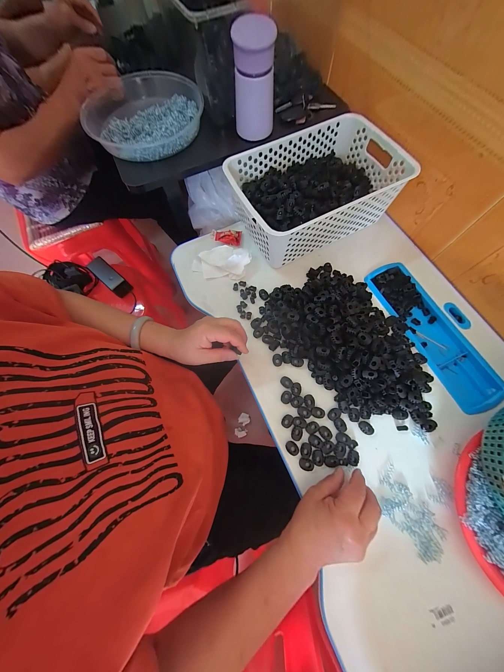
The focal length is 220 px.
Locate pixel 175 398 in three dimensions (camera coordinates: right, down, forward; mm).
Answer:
(-118, 96, 341)

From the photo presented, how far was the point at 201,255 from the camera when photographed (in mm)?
463

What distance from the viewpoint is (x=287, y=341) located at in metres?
0.397

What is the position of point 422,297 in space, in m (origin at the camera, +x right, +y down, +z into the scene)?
(0.338, -0.075, 0.435)

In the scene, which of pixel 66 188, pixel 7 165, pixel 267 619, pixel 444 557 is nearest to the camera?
pixel 267 619

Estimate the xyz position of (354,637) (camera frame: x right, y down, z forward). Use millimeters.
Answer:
(134, 395, 288)

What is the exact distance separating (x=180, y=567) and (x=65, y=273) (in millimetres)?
762

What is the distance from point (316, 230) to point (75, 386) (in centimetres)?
41.9

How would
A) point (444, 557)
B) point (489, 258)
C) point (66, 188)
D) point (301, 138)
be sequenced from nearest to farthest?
point (444, 557)
point (489, 258)
point (301, 138)
point (66, 188)

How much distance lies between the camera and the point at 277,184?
1.414 feet

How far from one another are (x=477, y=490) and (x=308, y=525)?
241 mm

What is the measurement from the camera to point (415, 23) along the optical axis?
0.350m

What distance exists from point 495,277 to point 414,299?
4.57 inches

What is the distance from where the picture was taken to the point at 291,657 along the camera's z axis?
0.598 meters

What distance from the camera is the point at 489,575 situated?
0.921ft

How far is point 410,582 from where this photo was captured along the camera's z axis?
0.973 feet

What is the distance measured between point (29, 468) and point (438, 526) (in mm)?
488

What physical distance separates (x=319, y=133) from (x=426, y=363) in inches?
19.85

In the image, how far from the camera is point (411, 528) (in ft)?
1.021

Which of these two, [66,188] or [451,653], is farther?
[66,188]

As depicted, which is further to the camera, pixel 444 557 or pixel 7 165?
pixel 7 165

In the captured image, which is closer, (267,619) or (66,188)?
(267,619)

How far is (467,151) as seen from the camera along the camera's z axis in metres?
0.345
